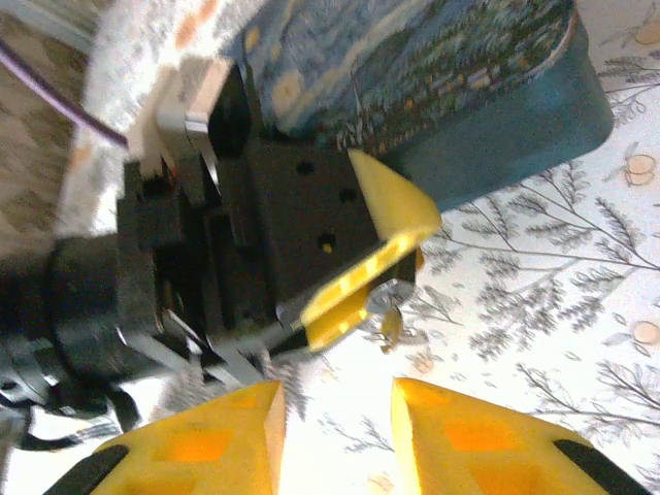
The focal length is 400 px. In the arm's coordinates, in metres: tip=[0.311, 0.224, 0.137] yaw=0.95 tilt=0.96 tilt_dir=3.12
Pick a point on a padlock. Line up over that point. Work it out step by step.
Padlock: pixel (388, 296)
Going straight down, the gripper lands at: (503, 383)
Offset right in the picture: about -0.014 m
Offset up in the picture: about 0.033 m
Picture right, in the arm's axes = (cos(yaw), sin(yaw)) = (cos(0.95), sin(0.95)) = (0.582, 0.813)
Picture up, in the arm's axes = (-sin(yaw), cos(yaw)) = (-0.813, 0.582)
Move = offset right * picture right + offset up * picture up = -0.014 * (0.582, 0.813) + 0.033 * (-0.813, 0.582) = (-0.035, 0.008) m
New position = tip + move = (0.311, 0.224) + (-0.035, 0.008) = (0.276, 0.232) m
Length of the move = sqrt((-0.035)^2 + 0.008^2) = 0.036 m
Lined up to begin with (within 0.02 m)? 0.036 >= 0.02, so no
